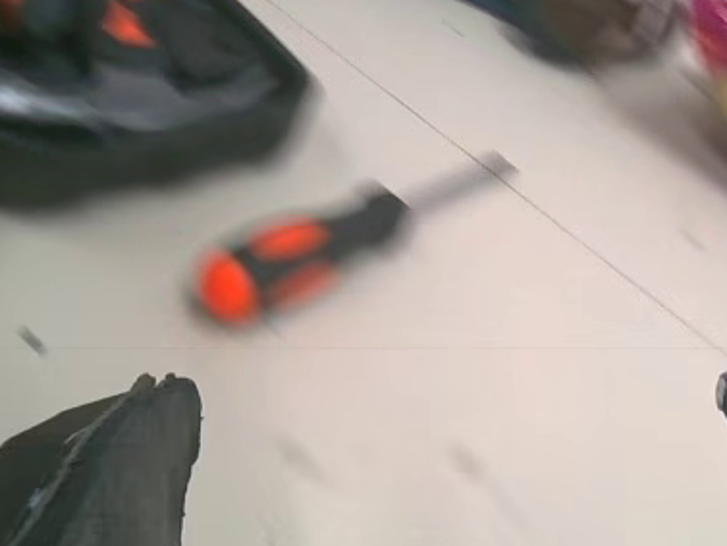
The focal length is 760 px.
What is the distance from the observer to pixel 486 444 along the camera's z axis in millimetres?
218

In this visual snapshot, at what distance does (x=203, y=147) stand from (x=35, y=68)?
0.061m

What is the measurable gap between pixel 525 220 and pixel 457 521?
0.541ft

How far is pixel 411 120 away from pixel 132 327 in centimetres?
19.5

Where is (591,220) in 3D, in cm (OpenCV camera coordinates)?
(10.6, -2.4, 34.9)

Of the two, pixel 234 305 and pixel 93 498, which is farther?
pixel 234 305

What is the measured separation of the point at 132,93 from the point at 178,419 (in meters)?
0.196

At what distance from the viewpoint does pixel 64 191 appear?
0.238 metres

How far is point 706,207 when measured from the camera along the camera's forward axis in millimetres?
406

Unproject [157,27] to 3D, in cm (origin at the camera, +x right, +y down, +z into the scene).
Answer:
(-7.8, -9.3, 30.0)

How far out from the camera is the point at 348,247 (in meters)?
0.253

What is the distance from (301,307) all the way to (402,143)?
0.129 metres

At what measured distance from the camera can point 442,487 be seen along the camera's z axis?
20.2cm

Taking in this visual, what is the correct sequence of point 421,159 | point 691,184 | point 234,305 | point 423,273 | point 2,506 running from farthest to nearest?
1. point 691,184
2. point 421,159
3. point 423,273
4. point 234,305
5. point 2,506

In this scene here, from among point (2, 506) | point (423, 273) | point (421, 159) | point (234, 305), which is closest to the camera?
point (2, 506)

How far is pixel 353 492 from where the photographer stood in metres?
0.192

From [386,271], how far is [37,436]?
0.660 ft

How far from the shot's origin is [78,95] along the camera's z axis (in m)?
0.254

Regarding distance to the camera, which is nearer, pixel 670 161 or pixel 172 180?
pixel 172 180

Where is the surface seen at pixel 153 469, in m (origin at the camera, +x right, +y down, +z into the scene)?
(-0.022, 0.021, 0.081)

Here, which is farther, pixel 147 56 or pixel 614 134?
pixel 614 134

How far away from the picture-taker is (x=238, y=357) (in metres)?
0.218

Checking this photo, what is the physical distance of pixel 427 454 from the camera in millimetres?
209
